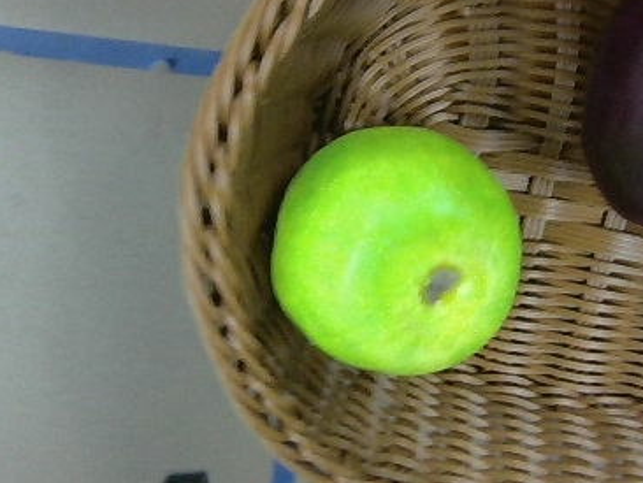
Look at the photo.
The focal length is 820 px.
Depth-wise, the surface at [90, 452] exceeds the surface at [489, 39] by 6.7 centimetres.
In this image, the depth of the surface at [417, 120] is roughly 29.6 centimetres.
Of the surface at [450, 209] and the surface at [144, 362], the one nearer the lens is the surface at [450, 209].
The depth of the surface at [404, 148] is 25.4 centimetres.
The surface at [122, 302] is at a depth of 33.4 centimetres.
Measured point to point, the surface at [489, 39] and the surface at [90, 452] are 23.3 centimetres apart.
